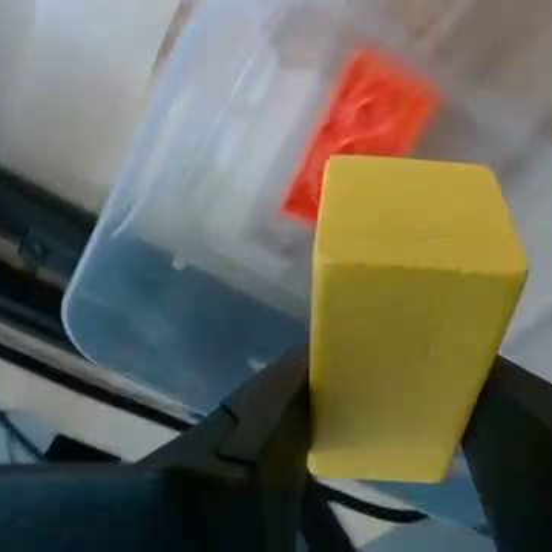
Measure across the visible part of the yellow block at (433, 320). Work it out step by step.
Real span ≈ 2.9 cm
Edge pixels: (311, 315), (508, 324)
Span in pixels = sqrt((508 - 311)^2 + (324 - 315)^2) = 197 px
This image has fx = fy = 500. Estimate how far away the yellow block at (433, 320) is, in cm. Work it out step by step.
Distance from the camera = focal length * real span / span in pixels = 500 * 2.9 / 197 = 7.4 cm
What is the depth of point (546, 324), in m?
0.25
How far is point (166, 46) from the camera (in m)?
0.18
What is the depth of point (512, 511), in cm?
7.7
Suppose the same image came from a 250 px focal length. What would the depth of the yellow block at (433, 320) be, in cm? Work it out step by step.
Distance from the camera = focal length * real span / span in pixels = 250 * 2.9 / 197 = 3.7 cm
